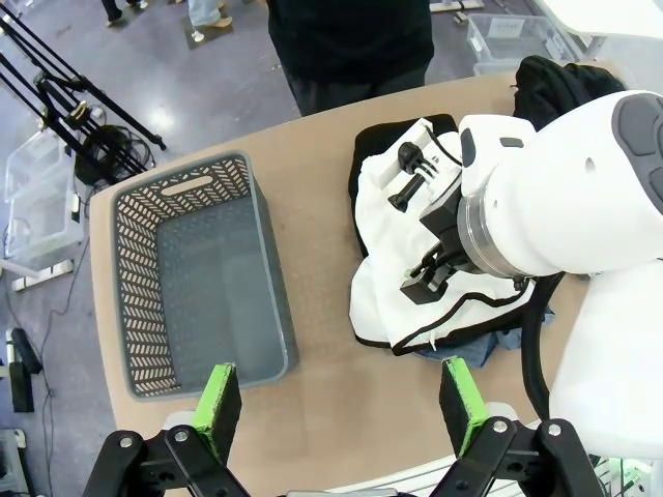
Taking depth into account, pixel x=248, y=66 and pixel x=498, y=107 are 153.5 centimetres apart.
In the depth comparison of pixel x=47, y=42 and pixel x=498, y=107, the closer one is pixel x=498, y=107.
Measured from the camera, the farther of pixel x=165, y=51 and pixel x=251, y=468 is pixel x=165, y=51.
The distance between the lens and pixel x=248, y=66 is 175.9 centimetres.
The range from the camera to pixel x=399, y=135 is 54.0 centimetres.
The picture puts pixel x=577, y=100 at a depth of 43.6 centimetres.
